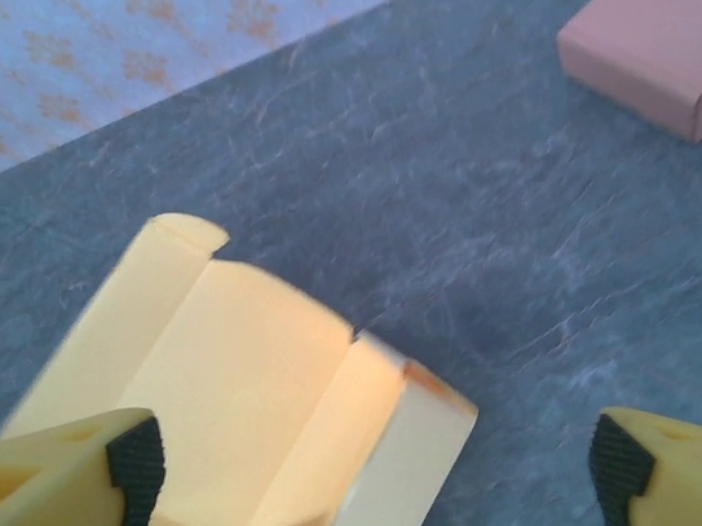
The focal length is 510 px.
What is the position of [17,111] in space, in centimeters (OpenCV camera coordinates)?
(-40.5, -18.4, 62.1)

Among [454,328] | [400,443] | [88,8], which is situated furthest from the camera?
[88,8]

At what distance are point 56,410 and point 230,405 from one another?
86mm

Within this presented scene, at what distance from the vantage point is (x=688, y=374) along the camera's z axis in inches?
9.96

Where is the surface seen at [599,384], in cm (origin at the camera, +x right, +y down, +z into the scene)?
(13.5, 6.6, 27.1)

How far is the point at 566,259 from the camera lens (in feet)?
0.996

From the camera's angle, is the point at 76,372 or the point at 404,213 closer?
the point at 76,372

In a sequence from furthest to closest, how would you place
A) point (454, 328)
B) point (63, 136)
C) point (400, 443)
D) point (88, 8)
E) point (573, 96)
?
point (63, 136) → point (88, 8) → point (573, 96) → point (454, 328) → point (400, 443)

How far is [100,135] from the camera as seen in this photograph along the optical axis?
62.1 centimetres

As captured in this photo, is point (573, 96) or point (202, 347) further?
point (573, 96)

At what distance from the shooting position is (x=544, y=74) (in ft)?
1.181

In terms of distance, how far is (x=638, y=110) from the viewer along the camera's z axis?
0.311 metres

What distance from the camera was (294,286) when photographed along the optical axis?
394 mm

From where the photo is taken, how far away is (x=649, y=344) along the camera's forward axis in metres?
0.266

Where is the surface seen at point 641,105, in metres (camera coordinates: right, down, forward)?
(0.182, -0.099, 0.303)

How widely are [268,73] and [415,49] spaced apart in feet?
0.538

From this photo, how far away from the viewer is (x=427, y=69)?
415mm

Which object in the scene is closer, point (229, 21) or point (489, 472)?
point (489, 472)

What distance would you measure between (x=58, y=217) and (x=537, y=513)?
0.571 m

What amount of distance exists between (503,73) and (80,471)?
383 mm

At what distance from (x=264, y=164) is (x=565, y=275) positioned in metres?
0.281

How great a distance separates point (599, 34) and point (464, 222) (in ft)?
0.476

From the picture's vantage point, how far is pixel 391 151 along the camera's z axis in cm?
39.9
